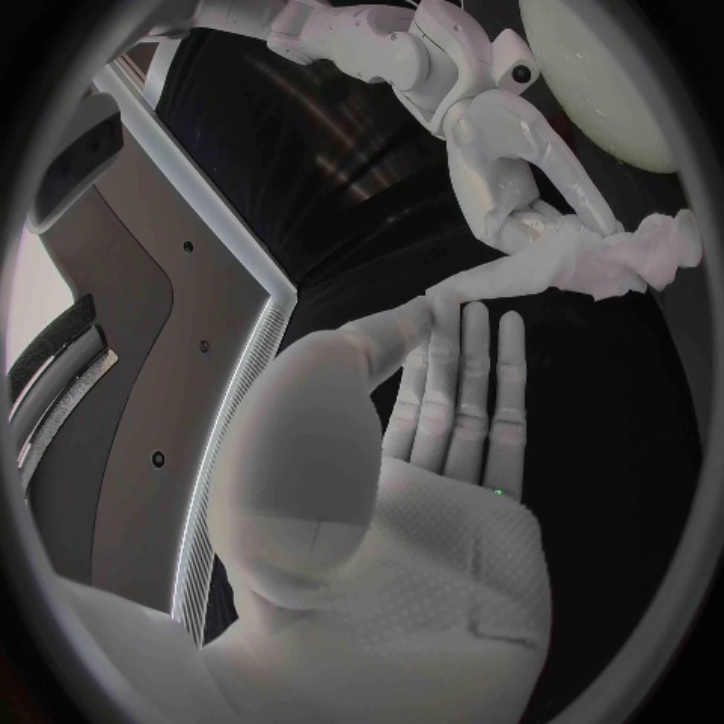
When you look at this picture and think about how far things are from the camera, which would you say is nearer, the point at (353, 153) or the point at (219, 395)? Answer in a sentence.
Between the point at (353, 153) and the point at (219, 395), the lens is nearest to the point at (353, 153).

which is deeper the point at (270, 302) or the point at (463, 257)
Answer in a sentence.
Out of the point at (270, 302) and the point at (463, 257), the one further from the camera is the point at (270, 302).

Would you say the point at (415, 216) or the point at (267, 211) is farther from the camera? Answer in a sentence.
Of the point at (415, 216) and the point at (267, 211), the more distant from the viewpoint is the point at (267, 211).

I want to know how far the point at (356, 160) is from the camera. Answer in a sentence.
In camera coordinates, the point at (356, 160) has a depth of 87.9 cm.

How far is the point at (353, 153) away from the point at (270, 302)? Answer in a sentence.
Measured point to point, the point at (353, 153) and the point at (270, 302) are 99.1 cm apart.

What's the 3D distance the point at (267, 211) to the point at (356, 160)? Answer in a sentence.
The actual distance between the point at (267, 211) and the point at (356, 160) is close to 67.4 cm.

